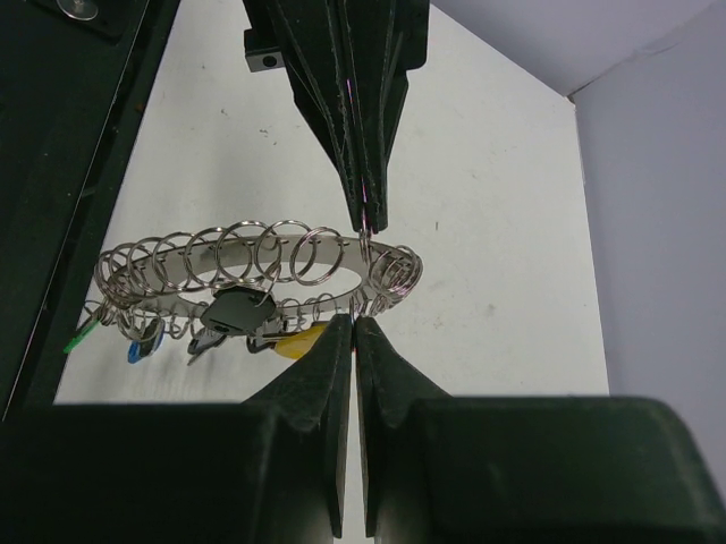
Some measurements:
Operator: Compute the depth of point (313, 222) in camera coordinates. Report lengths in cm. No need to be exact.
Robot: Around 46 cm.
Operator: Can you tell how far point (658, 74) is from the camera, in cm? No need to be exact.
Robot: Somewhere near 76 cm.
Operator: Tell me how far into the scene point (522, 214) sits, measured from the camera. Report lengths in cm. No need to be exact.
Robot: 67 cm, roughly.
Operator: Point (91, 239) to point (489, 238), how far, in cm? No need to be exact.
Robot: Around 47 cm, point to point.
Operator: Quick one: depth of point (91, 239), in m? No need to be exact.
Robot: Depth: 0.35 m.
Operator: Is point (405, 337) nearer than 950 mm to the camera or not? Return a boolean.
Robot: True
